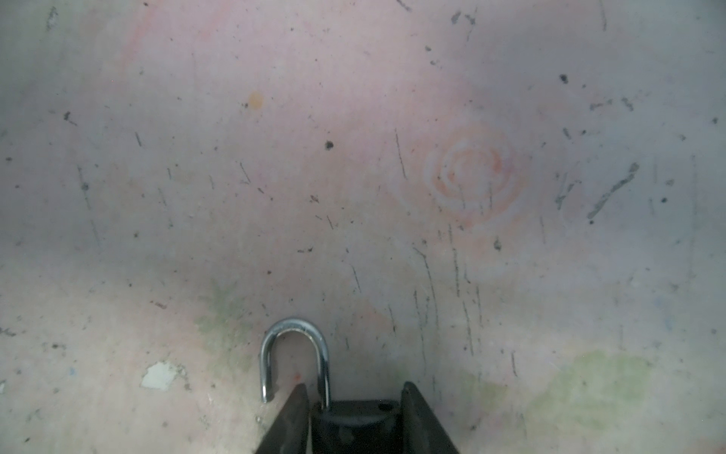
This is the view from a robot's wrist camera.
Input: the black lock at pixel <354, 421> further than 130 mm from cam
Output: no
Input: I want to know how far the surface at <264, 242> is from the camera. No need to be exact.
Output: approximately 98 mm
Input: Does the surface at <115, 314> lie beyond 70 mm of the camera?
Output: yes
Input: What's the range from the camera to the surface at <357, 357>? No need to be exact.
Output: approximately 97 mm
